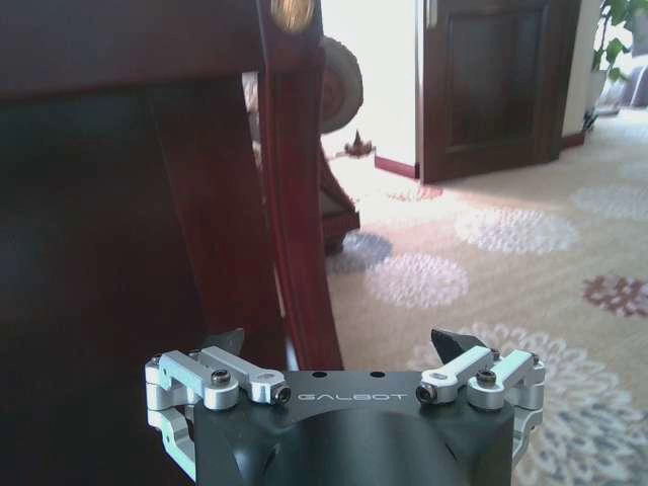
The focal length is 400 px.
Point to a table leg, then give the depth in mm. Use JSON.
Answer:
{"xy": [299, 233], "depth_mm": 543}

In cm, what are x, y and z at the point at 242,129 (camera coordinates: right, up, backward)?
(-16.1, 24.3, -82.2)

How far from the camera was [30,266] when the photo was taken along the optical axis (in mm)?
728

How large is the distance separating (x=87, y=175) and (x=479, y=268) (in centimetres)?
111.1

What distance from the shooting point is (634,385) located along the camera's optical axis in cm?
79.5

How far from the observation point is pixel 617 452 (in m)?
0.67

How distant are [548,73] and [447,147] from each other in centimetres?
63.7

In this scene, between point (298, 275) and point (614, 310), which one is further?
point (614, 310)

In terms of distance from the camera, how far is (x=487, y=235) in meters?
1.48

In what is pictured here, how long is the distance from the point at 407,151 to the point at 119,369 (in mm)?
1796

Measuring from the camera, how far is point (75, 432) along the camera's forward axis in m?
0.74

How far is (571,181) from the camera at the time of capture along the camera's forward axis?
1901mm

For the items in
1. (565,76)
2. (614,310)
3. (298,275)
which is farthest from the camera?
(565,76)

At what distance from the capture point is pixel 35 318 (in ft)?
2.48

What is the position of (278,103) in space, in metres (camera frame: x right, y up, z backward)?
(-0.045, 0.156, -0.433)

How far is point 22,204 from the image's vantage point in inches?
27.34

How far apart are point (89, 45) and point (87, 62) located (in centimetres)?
1.4

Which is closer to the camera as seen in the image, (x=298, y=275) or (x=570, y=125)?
(x=298, y=275)
